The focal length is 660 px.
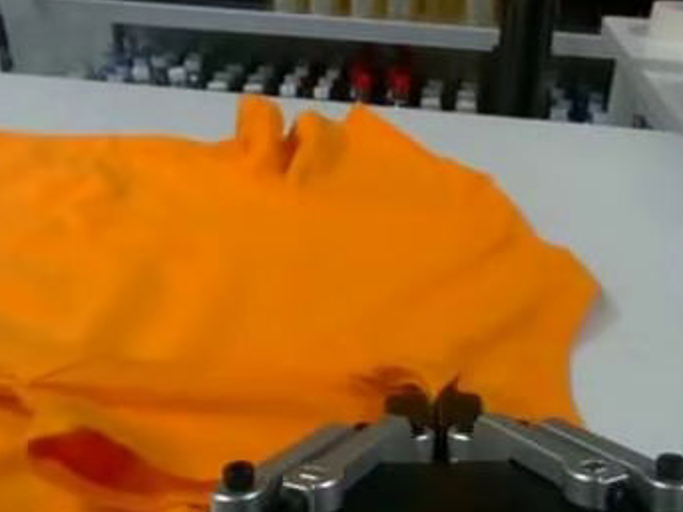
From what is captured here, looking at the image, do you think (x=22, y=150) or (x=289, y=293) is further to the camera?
(x=22, y=150)

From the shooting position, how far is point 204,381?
25.7 centimetres

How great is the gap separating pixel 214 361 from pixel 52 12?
1.279 metres

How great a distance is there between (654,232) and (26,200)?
373 mm

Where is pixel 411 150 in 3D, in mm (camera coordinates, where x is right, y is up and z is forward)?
(49, 73, 453)

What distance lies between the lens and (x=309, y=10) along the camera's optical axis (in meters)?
1.240

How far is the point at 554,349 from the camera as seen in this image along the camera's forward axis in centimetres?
27.6

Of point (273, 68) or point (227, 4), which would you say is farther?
point (273, 68)

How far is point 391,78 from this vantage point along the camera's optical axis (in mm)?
1296

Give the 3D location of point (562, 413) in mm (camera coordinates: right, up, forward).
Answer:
(85, -60, 243)

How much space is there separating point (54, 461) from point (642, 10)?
1.222 meters

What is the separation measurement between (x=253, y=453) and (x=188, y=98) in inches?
15.87

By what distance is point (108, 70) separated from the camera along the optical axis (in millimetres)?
1463

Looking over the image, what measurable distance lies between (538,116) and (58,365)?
1.040m

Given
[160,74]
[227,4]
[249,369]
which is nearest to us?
[249,369]

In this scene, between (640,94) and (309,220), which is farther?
(640,94)

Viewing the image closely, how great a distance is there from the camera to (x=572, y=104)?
129.2 cm

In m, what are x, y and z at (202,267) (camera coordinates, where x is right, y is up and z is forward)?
(-0.069, -0.006, 0.341)

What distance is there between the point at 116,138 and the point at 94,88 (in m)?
0.157

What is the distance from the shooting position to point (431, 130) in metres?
0.519

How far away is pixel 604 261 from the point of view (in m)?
0.351

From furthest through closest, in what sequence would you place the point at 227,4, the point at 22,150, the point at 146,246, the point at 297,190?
the point at 227,4 → the point at 22,150 → the point at 297,190 → the point at 146,246

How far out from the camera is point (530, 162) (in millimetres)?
470
